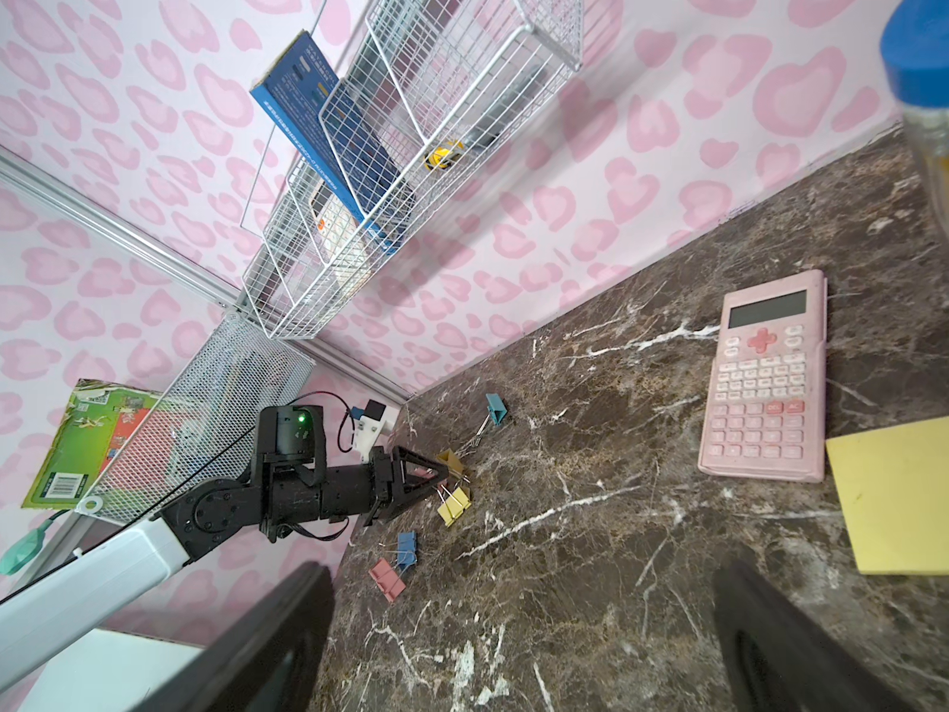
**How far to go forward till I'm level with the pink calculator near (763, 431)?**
17.6 cm

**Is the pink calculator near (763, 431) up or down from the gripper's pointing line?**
down

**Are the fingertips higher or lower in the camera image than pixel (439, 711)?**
higher

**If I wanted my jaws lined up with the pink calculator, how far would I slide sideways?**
17.8 cm right

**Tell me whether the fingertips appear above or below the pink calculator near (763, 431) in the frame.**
below

